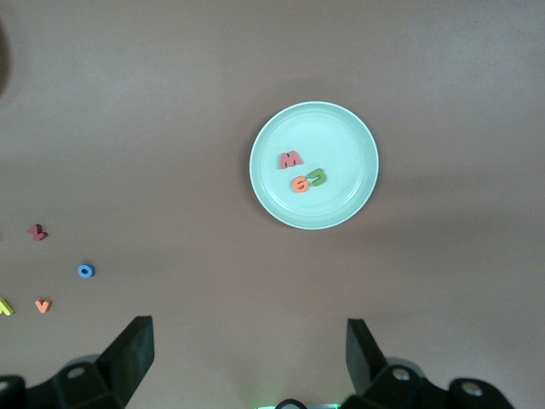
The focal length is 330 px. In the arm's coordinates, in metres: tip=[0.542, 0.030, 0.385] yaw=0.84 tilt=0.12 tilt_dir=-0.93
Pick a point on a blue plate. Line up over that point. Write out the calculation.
Blue plate: at (322, 134)
Going straight down, the gripper lands at: (271, 188)
Offset right in the image ≈ 0.080 m
Offset up in the image ≈ 0.084 m
Image right, in the arm's axes = (cos(yaw), sin(yaw)) = (cos(0.84), sin(0.84)) = (0.667, 0.745)
Image up, in the arm's axes = (-sin(yaw), cos(yaw)) = (-0.745, 0.667)
Move = offset right × image right + offset up × image up = 0.080 × (0.667, 0.745) + 0.084 × (-0.745, 0.667) = (-0.009, 0.116) m
Target = tip + move = (0.542, 0.030) + (-0.009, 0.116) = (0.533, 0.146) m
Distance to move = √((-0.009)² + 0.116²) = 0.116 m
Lined up before moving (within 0.02 m)? 0.116 ≥ 0.02, so no
